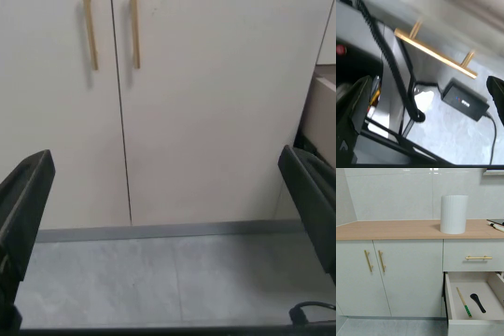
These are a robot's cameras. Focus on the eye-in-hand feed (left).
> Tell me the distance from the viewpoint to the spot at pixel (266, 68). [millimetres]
About 626 mm
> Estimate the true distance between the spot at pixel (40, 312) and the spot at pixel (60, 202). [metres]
About 0.297 m
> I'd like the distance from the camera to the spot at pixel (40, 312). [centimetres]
About 76.6 cm
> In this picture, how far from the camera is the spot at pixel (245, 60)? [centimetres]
About 61.1 cm
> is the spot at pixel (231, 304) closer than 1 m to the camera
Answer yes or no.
Yes
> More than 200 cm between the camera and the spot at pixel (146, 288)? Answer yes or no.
No
